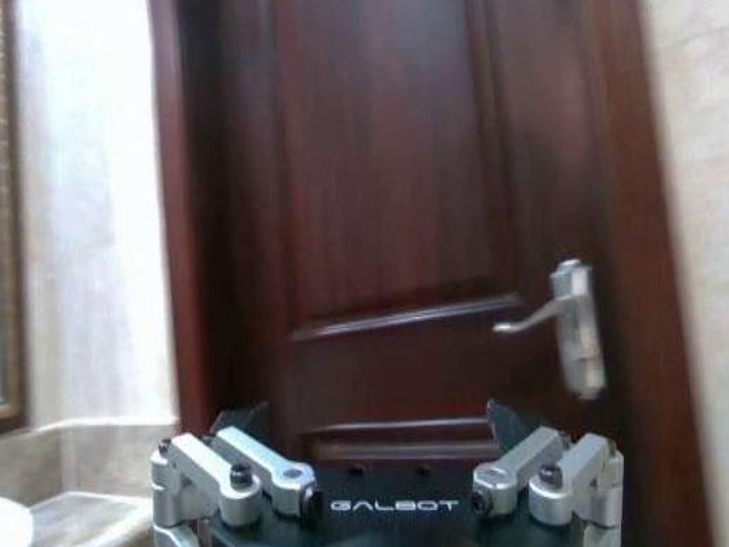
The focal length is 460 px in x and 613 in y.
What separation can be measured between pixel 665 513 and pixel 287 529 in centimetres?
55.4

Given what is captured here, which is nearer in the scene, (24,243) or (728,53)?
(728,53)

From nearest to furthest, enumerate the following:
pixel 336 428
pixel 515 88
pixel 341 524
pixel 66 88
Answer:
pixel 341 524
pixel 515 88
pixel 336 428
pixel 66 88

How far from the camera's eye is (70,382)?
3.454 feet

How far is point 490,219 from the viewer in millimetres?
732

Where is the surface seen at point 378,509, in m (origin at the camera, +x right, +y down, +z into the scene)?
(0.004, 0.048, 0.128)

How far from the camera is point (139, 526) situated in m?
0.807

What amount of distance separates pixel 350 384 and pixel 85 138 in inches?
29.61

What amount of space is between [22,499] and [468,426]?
2.969ft

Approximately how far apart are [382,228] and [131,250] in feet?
1.797

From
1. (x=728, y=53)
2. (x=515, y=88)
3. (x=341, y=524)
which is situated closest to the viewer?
(x=341, y=524)

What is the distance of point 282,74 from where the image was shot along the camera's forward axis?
3.010 ft

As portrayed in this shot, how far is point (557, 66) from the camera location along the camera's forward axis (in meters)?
0.688

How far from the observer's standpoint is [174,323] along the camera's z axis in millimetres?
878

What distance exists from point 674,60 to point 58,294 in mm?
1213

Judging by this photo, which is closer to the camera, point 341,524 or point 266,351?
point 341,524

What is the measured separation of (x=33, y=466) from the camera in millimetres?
974

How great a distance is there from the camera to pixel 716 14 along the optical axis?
1.717 feet

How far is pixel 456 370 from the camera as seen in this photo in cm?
75.3

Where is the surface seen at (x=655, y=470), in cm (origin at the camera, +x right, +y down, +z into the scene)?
(32.9, 16.7, 53.2)

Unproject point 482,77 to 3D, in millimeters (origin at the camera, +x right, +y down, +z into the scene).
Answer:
(189, -235, 741)

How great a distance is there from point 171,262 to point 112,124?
1.059ft

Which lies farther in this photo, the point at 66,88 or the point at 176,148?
the point at 66,88
